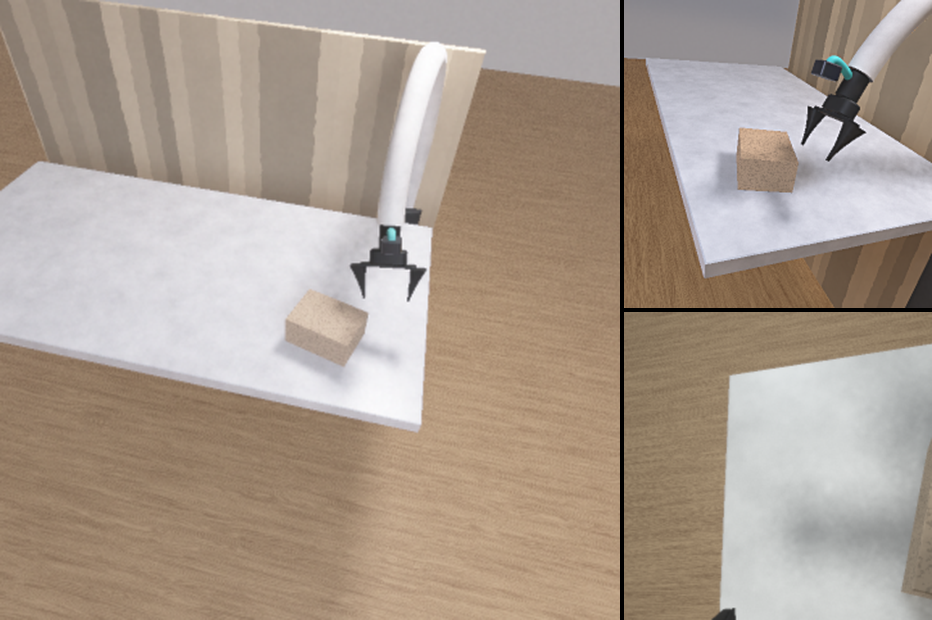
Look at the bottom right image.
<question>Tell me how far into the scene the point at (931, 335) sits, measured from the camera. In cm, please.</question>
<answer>121.0 cm from the camera.</answer>
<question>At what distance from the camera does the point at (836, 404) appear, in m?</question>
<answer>0.258 m or so.</answer>
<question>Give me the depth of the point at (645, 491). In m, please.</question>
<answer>I'd say 1.310 m.</answer>
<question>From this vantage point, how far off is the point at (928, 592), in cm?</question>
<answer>About 12.8 cm from the camera.</answer>
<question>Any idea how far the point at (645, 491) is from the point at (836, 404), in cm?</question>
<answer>About 120.1 cm.</answer>
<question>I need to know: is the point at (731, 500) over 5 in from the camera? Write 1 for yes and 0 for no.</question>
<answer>1</answer>
